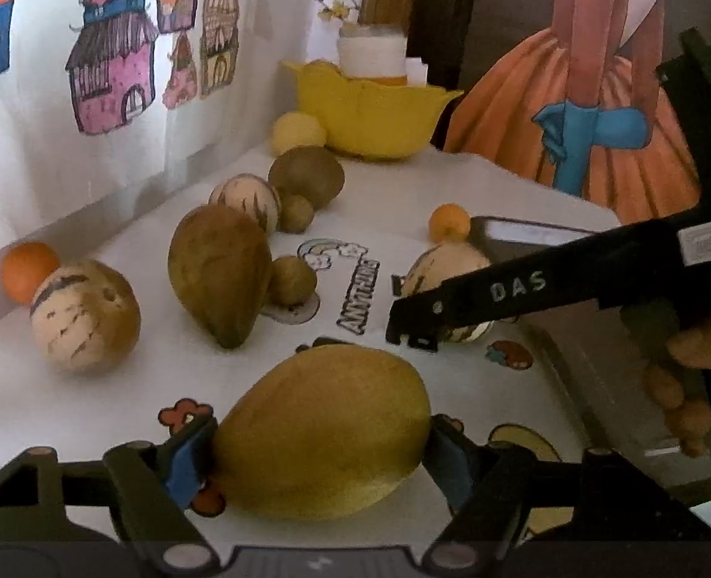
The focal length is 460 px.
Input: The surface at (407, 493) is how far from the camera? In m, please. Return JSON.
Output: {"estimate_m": 0.159}
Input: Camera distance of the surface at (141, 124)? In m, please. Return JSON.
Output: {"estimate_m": 0.265}
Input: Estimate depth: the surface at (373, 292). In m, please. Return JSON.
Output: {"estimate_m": 0.282}
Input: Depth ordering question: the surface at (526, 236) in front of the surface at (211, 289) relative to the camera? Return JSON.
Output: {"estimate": false}
